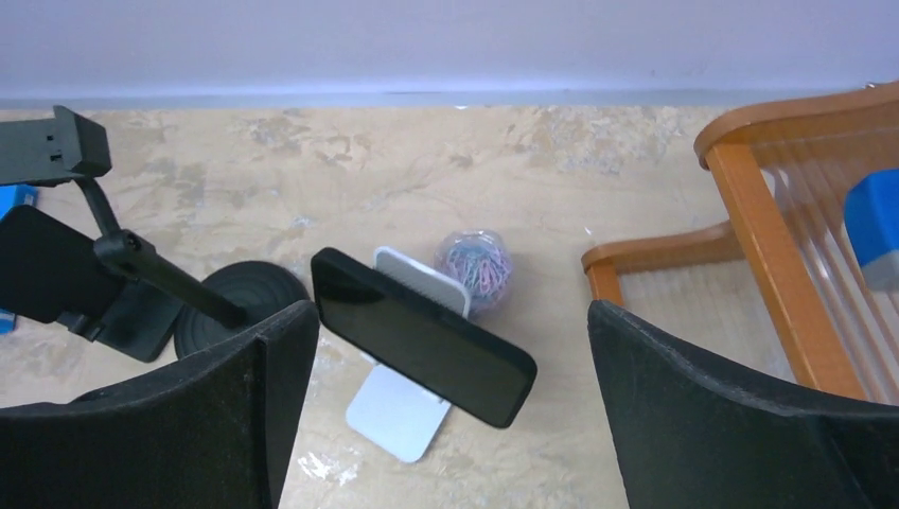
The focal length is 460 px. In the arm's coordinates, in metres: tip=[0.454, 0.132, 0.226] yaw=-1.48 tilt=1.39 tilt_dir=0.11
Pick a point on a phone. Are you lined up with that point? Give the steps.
Phone: pixel (466, 365)
Spot straight below the gripper: (480, 397)
Error right in the image ~ -0.006 m
Error up in the image ~ 0.014 m
Image right, in the arm's axes = (cos(yaw), sin(yaw)) = (cos(-1.48), sin(-1.48)) = (0.091, -0.996)
Image up, in the arm's axes = (-sin(yaw), cos(yaw)) = (0.996, 0.091)
Move = error right * image right + error up * image up = -0.006 * (0.091, -0.996) + 0.014 * (0.996, 0.091) = (0.013, 0.007) m
New position = tip + move = (0.454, 0.132) + (0.013, 0.007) = (0.467, 0.139) m
Distance to move = sqrt(0.013**2 + 0.007**2) = 0.015 m
Lined up (within 0.02 m)? 0.015 < 0.02, so yes
